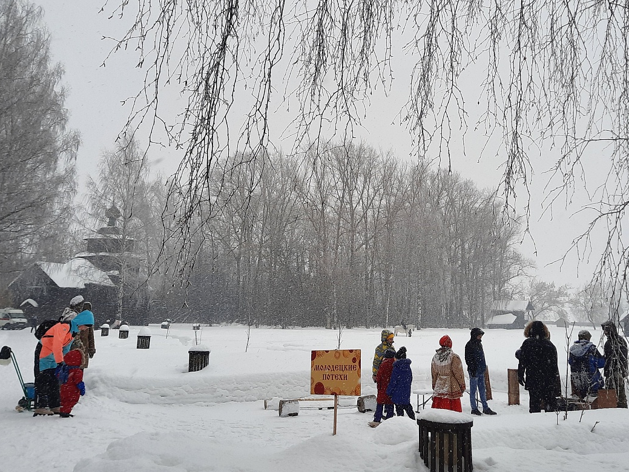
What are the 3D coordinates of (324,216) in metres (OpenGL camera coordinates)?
(0.07, 0.12, -3.29)

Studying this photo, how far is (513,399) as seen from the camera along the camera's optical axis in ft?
33.8

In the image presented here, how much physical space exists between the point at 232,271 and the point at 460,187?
32545 millimetres

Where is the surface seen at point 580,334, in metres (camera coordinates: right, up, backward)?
(3.98, -1.47, -7.77)

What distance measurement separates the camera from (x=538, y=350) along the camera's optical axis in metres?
7.93

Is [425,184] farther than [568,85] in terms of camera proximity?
Yes

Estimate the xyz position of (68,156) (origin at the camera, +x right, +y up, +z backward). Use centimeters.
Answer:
(-1106, 364, -2446)

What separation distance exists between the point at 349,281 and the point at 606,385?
29.9m

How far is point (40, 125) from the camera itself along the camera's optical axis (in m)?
20.1

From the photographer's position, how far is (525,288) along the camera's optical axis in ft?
210

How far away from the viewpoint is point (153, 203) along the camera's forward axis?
37.6m

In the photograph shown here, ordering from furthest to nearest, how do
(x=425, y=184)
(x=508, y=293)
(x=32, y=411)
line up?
(x=508, y=293) > (x=32, y=411) > (x=425, y=184)

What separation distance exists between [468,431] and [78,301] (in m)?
7.56

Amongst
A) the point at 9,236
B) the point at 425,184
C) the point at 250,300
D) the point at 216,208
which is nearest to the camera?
the point at 216,208

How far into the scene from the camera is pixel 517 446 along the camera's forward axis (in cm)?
592

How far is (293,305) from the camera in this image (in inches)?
1356

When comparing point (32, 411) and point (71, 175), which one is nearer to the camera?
point (32, 411)

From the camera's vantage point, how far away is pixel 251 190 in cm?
243

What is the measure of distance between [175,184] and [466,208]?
12.3 ft

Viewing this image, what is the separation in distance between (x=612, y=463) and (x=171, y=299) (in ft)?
116

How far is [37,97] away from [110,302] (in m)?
19.3

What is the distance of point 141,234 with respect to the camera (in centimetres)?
3720

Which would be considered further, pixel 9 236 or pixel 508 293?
pixel 508 293
